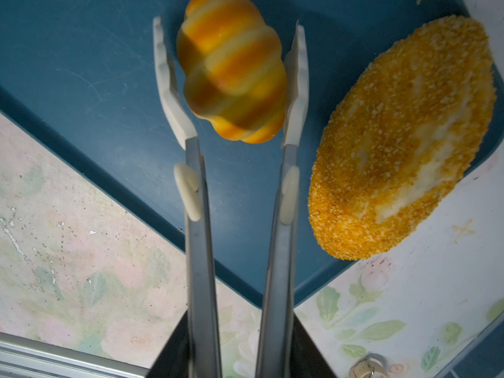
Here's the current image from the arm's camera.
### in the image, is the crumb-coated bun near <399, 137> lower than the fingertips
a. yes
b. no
b. no

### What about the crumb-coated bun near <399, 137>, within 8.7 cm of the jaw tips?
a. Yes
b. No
b. No

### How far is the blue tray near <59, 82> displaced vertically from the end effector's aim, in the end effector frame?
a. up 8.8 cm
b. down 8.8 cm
a. up 8.8 cm

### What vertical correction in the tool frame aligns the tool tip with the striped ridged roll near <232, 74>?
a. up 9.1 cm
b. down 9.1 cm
a. up 9.1 cm

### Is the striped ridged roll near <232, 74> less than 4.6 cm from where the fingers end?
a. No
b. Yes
a. No

